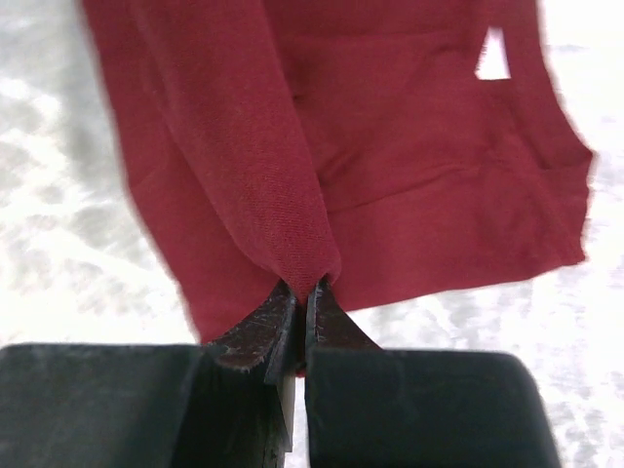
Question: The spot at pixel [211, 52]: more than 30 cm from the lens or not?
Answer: no

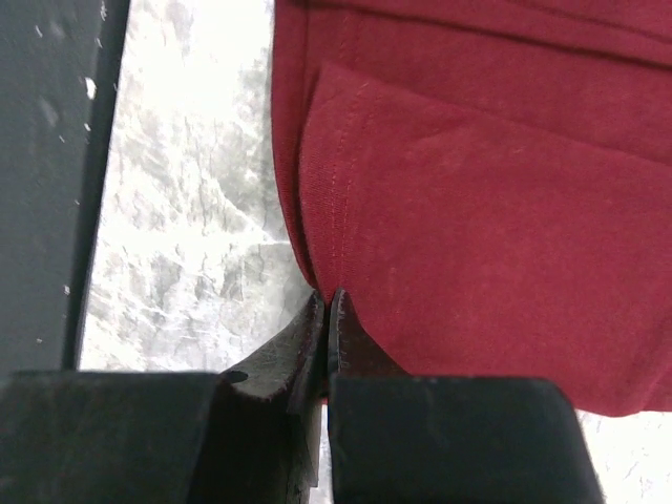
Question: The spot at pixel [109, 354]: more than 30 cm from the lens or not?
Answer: no

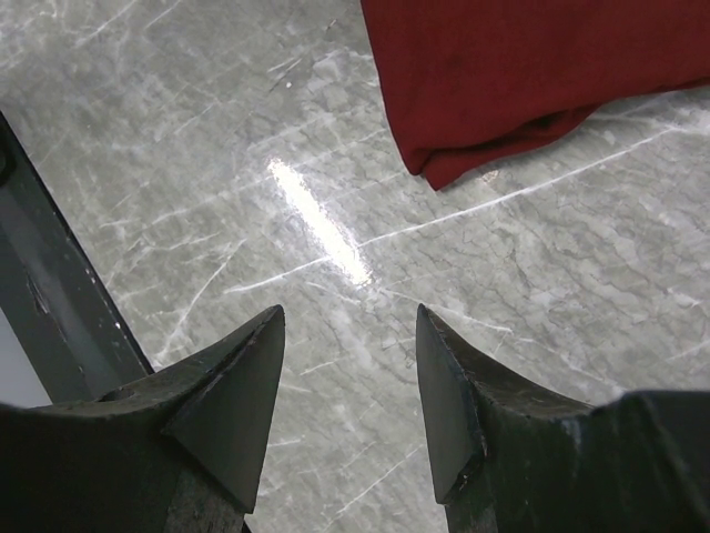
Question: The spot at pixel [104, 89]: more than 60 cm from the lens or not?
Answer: no

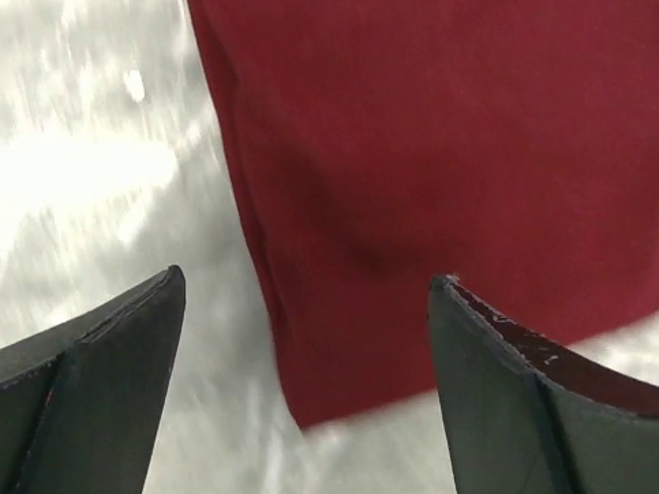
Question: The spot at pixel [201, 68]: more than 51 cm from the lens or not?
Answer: no

